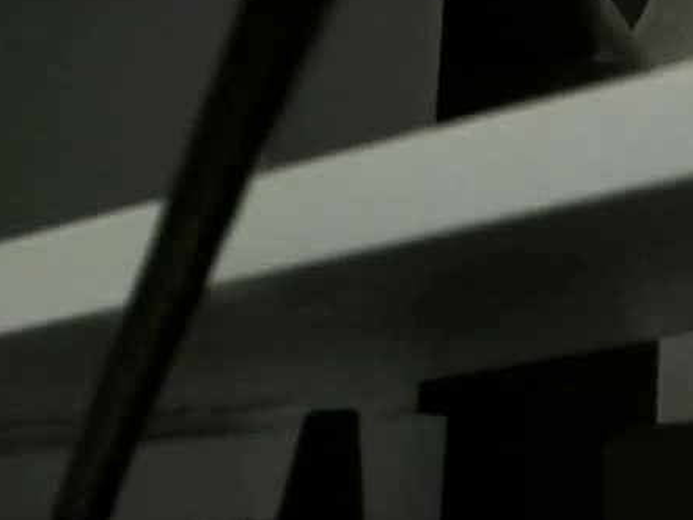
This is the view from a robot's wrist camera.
Does the gap between the lens and the spot at pixel (x=121, y=52) exceed 43 centimetres?
A) Yes B) No
=> B
From the camera, how far is the spot at pixel (x=156, y=13)?
A) 30.1 centimetres B) 19.7 centimetres
=> A
i need the depth for the spot at pixel (x=608, y=22)
A) 51.5 centimetres B) 26.4 centimetres
=> A
Range to the spot at pixel (x=388, y=74)?
A) 8.8 centimetres B) 18.7 centimetres C) 39.5 centimetres
=> C
Estimate the distance that separates the spot at pixel (x=121, y=52) and the spot at pixel (x=388, y=74).
A) 12.3 centimetres B) 27.0 centimetres
=> A
What's the spatial distance between the spot at pixel (x=156, y=13) and the spot at pixel (x=608, y=22)?
A) 15.2 centimetres B) 8.4 centimetres C) 49.3 centimetres D) 27.4 centimetres
=> D
